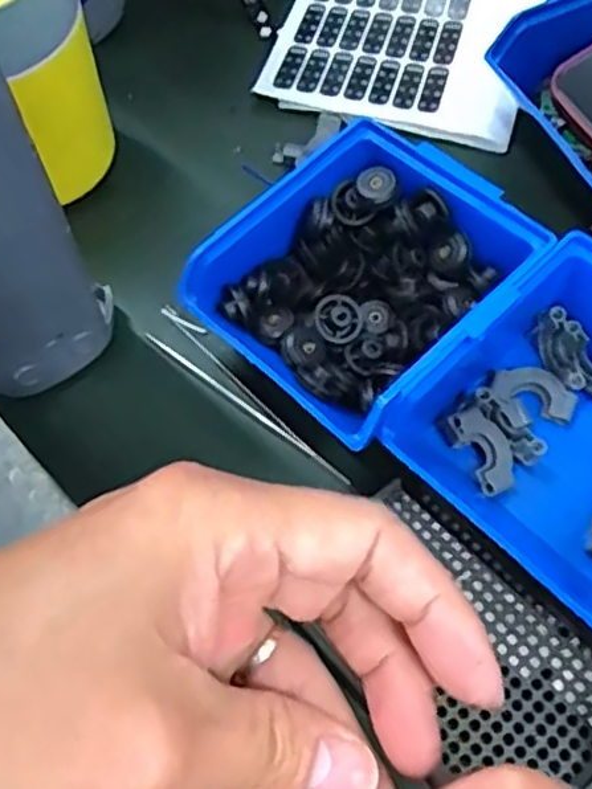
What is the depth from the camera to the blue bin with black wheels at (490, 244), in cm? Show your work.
Edges: (260, 370), (465, 165)
True size across the line of sight ≈ 14.1 cm
Size in the image = sqrt((465 - 260)^2 + (370 - 165)^2) = 290 px
Focal length ≈ 760 px
Depth = focal length * true size / size in the image = 760 * 14.1 / 290 = 37.0 cm
